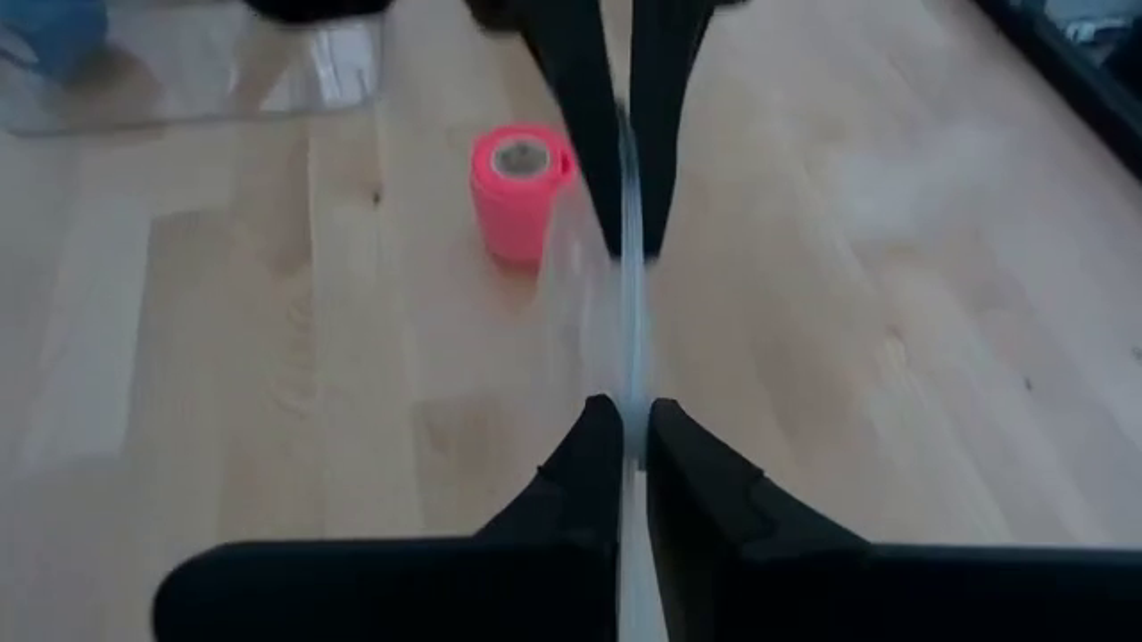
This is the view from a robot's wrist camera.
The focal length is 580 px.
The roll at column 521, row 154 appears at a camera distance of 12 in.
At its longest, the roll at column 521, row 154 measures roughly 3 in.
